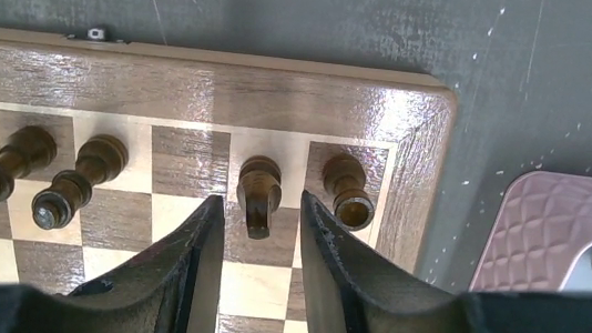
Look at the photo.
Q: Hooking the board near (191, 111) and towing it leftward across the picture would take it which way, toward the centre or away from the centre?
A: Away from the centre.
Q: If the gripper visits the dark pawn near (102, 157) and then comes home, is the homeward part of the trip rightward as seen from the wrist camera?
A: Yes.
